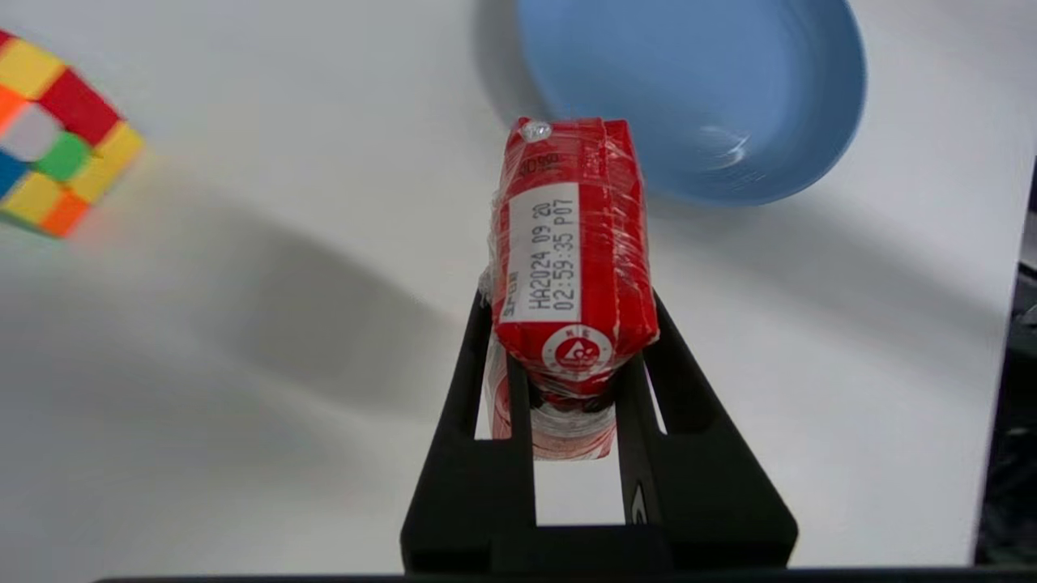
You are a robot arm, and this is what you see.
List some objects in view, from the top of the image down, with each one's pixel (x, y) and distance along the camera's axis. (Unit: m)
- blue plate: [732, 103], 0.298 m
- colorful puzzle cube: [62, 145], 0.199 m

